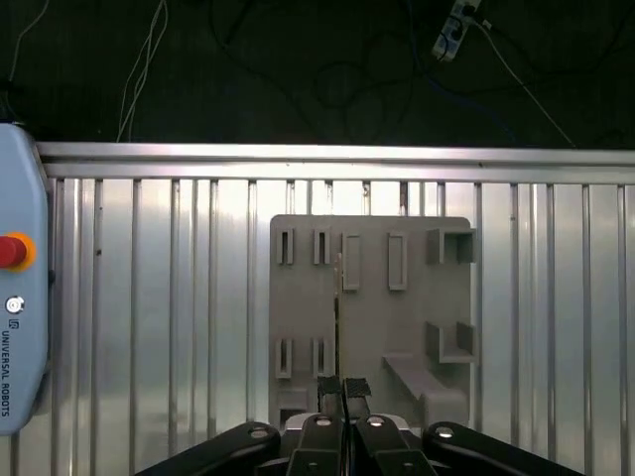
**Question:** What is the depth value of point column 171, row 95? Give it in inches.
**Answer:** 49.0 in.

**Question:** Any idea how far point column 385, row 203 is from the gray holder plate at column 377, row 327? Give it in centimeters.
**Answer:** 12.9 cm.

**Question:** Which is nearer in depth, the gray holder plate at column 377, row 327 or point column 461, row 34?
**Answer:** The gray holder plate at column 377, row 327.

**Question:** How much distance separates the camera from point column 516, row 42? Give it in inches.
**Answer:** 50.5 in.

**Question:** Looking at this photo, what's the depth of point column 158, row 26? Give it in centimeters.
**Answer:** 125.4 cm.

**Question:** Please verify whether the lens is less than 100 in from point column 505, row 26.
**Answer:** Yes.

